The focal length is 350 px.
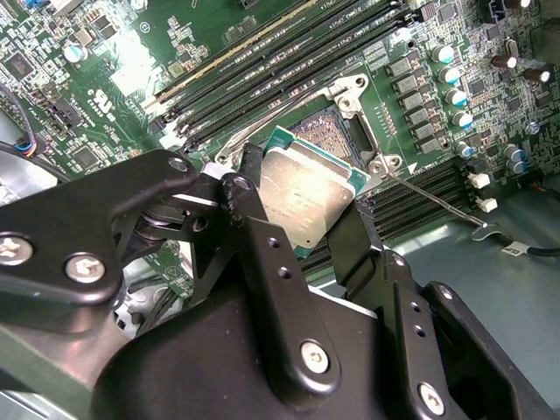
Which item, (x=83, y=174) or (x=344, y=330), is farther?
(x=83, y=174)

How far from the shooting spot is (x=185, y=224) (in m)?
0.109

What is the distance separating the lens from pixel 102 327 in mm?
64

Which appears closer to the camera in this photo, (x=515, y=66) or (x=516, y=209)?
(x=515, y=66)

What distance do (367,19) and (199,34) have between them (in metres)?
0.089

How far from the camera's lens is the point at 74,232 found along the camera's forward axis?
0.220 feet

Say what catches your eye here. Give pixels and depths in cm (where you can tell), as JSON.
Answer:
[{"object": "thin wire locking lever", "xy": [439, 201]}, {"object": "cpu", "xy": [306, 196], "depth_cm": 14.5}]

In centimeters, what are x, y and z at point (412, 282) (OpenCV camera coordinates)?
(4.3, 2.4, 11.1)

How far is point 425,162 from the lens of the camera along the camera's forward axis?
0.221 m

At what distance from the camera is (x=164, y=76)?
0.194 m

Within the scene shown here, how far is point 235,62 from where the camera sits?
0.617 ft

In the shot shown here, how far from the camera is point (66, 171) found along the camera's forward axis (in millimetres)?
222

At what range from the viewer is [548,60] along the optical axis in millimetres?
182

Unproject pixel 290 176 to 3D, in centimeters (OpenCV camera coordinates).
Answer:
(0.5, -1.3, 14.0)

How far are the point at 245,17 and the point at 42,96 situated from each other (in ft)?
0.413

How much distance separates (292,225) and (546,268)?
14.7 cm

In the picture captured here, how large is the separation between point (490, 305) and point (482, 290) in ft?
0.037

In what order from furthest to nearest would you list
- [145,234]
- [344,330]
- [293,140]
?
[293,140] > [145,234] > [344,330]
